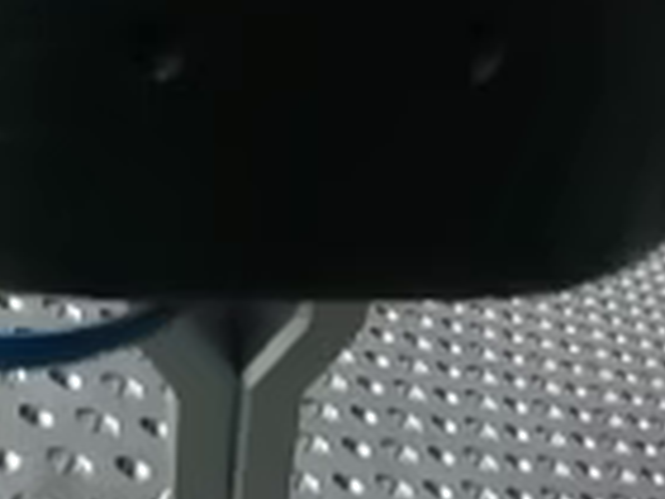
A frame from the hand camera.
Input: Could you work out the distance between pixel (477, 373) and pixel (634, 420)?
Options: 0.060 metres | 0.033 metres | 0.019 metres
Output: 0.060 metres
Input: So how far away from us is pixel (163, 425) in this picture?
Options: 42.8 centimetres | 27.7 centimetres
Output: 27.7 centimetres
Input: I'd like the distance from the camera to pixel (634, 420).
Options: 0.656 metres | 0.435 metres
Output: 0.435 metres
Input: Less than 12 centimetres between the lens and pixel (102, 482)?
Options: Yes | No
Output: No
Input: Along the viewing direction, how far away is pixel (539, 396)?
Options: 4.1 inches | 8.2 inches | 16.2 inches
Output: 16.2 inches
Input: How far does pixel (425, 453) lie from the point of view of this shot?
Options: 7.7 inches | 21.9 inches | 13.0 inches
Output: 13.0 inches
